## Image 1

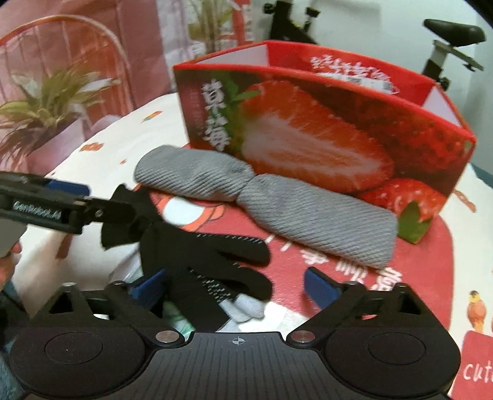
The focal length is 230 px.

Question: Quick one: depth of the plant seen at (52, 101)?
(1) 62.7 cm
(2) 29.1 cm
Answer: 2

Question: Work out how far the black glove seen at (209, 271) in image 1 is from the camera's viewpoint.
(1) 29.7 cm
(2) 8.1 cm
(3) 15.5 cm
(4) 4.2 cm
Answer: 3

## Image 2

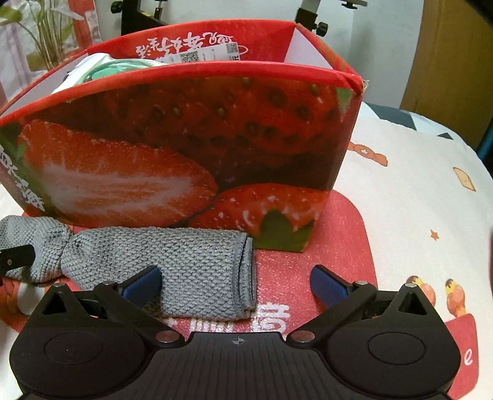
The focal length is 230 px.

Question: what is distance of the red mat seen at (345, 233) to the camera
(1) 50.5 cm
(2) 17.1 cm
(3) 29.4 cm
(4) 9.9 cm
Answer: 2

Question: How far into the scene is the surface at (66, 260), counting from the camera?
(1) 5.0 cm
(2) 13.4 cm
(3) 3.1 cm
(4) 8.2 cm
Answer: 2

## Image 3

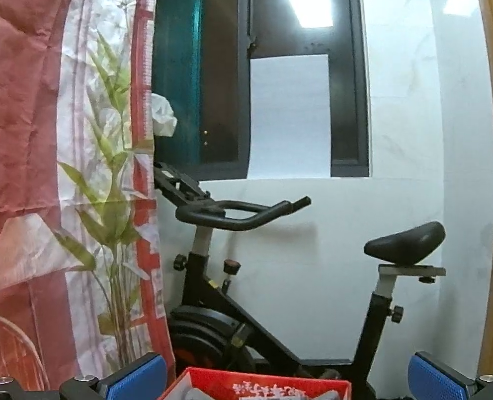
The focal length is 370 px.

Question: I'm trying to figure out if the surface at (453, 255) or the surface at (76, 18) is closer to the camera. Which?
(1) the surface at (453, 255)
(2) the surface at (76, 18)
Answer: 2

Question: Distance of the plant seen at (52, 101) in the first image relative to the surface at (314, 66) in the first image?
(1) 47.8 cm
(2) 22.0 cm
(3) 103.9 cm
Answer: 1

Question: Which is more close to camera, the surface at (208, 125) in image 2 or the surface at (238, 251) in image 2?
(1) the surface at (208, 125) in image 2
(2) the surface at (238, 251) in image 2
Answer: 1

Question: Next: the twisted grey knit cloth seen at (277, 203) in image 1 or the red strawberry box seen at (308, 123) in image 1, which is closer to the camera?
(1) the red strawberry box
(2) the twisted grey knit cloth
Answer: 1

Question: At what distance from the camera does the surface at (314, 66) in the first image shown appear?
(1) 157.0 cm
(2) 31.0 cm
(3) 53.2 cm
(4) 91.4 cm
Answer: 2

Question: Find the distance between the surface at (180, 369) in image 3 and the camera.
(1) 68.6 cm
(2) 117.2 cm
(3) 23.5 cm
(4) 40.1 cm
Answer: 2

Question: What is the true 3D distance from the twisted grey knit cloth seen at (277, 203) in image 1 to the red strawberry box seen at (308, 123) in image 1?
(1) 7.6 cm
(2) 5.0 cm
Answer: 1

